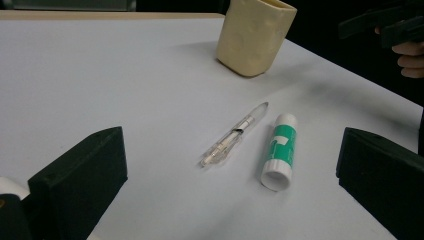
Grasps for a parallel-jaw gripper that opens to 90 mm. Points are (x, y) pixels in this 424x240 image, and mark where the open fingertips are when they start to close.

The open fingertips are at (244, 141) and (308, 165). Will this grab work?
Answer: Yes

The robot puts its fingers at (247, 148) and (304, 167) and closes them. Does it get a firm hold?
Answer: Yes

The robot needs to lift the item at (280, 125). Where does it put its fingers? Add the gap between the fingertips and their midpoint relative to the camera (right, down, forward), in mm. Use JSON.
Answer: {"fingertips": [[257, 141], [297, 159]], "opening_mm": 46, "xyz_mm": [69, 32, 232]}

